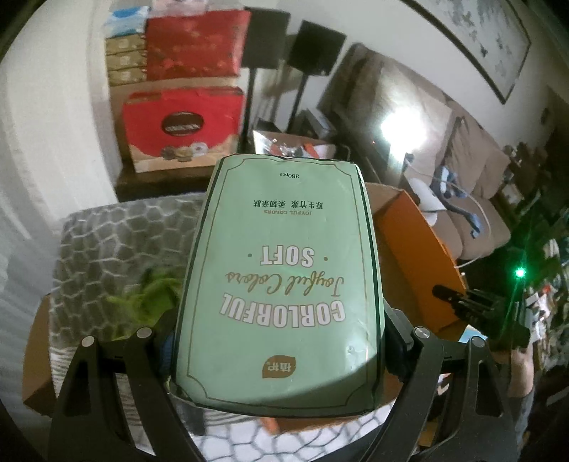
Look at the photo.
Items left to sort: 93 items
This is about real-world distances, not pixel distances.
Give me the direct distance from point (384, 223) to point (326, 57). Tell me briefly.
Straight line: 707 mm.
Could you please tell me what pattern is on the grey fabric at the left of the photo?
It has a pattern of hexagons, like a honeycomb.
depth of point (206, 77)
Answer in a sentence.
Point (206, 77) sits about 481 mm away.
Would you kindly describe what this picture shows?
A green package with printed lettering is held between dark gripper fingers in a cluttered room with boxes, patterned fabric and a sofa in the background.
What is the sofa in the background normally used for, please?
Sitting and relaxing.
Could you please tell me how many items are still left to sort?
93 items.
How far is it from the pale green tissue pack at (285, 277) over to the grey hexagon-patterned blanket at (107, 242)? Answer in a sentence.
It's about 302 mm.
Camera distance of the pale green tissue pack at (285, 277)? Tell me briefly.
About 81 mm.
